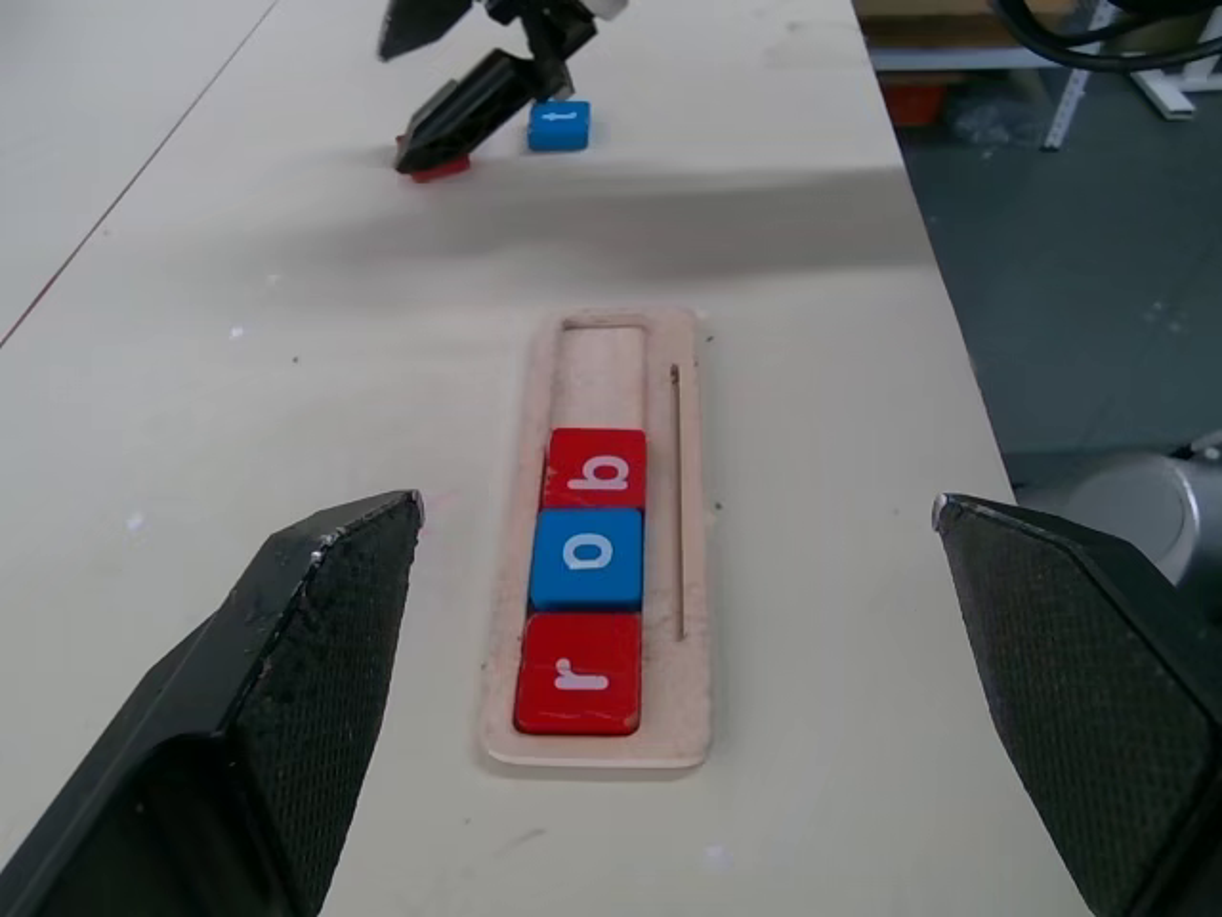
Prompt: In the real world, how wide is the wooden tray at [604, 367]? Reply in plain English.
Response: Side to side, the width of the wooden tray at [604, 367] is about 5.8 centimeters.

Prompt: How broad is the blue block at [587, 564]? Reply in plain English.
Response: The true width of the blue block at [587, 564] is 3.1 centimeters.

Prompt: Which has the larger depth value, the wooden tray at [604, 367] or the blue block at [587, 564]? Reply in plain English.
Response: Comparing the wooden tray at [604, 367] with the blue block at [587, 564], the object at greater depth is the wooden tray.

